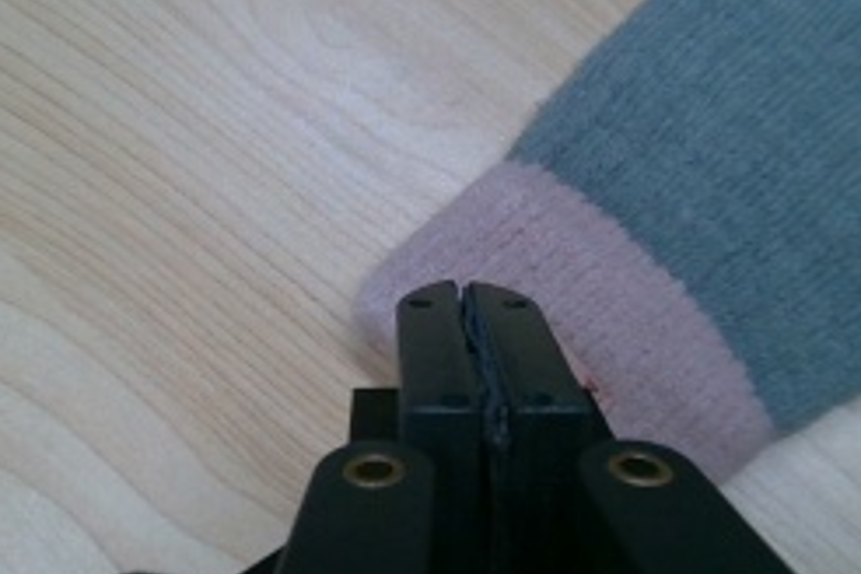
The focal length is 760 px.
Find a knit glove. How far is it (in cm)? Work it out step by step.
Location: (715, 183)
Edge pixels: (558, 96), (857, 391)
Apparent size = √((857 - 558)² + (391 - 96)²) = 420 px
True size ≈ 9.2 cm
Depth = focal length × true size / apparent size = 760 × 9.2 / 420 = 16.6 cm
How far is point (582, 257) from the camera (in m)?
0.162
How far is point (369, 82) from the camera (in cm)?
19.5
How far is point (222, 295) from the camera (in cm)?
17.8
